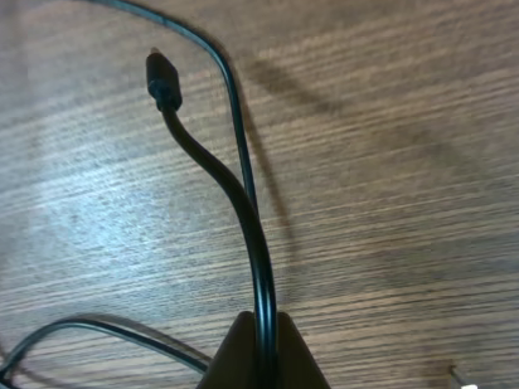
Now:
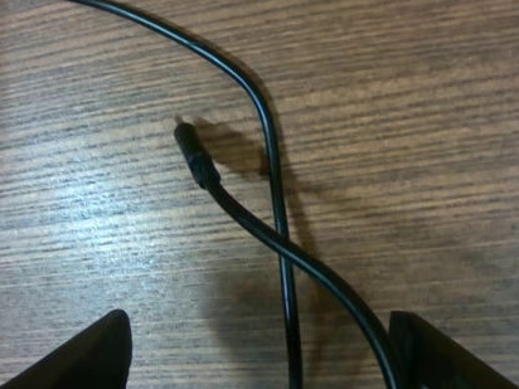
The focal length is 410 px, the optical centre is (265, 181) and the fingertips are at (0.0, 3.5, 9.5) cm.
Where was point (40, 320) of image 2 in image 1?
[71, 249]
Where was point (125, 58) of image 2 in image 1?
[116, 40]
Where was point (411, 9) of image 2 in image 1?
out of view
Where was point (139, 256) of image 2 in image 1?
[141, 190]
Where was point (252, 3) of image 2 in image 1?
out of view
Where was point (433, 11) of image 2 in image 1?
out of view
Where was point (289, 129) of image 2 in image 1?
[245, 80]
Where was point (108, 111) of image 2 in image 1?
[107, 82]
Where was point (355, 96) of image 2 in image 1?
[292, 50]
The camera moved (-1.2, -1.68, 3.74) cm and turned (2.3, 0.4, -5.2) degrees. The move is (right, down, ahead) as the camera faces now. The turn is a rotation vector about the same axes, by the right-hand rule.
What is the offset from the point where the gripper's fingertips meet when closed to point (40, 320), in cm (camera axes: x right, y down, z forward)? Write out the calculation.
In image 1: (71, 249)
Lens distortion: small
Without the rotation = (71, 249) rotated by (-2.3, -0.4, 5.2) degrees = (60, 248)
Disparity in y = 248 - 320 = -72 px
Pixels from centre = 248 - 181 = 67 px
Depth = (focal length * move down - pixels from centre * move ahead) / disparity = (410 * (-1.68) - 67 * 3.74) / (-72) = (-688.8 - 250.58) / (-72) = -939.38 / (-72) = 13.0 cm
Right of the camera = (x - centre x) * depth / focal length = (40 - 265) * 13.0 / 410 = -7.1 cm
Down from the camera = (y - centre y) * depth / focal length = (320 - 181) * 13.0 / 410 = 4.4 cm
From the fingertips = (right, down, depth) - fingertips = (-7.1, 4.4, 13.0) - (0.0, 3.5, 9.5) = (-7.1, 0.9, 3.5) cm
If I closed now, would that point be between the fingertips? no
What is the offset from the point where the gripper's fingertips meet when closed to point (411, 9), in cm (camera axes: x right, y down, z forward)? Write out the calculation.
In image 1: out of view, so can't triangulate
Depth: about 10.9 cm
Right of the camera = (x - centre x) * depth / focal length = (411 - 265) * 10.9 / 410 = 3.9 cm
Down from the camera = (y - centre y) * depth / focal length = (9 - 181) * 10.9 / 410 = -4.6 cm
From the fingertips = (right, down, depth) - fingertips = (3.9, -4.6, 10.9) - (0.0, 3.5, 9.5) = (3.9, -8.1, 1.4) cm
If I closed now, would that point be between the fingertips? no
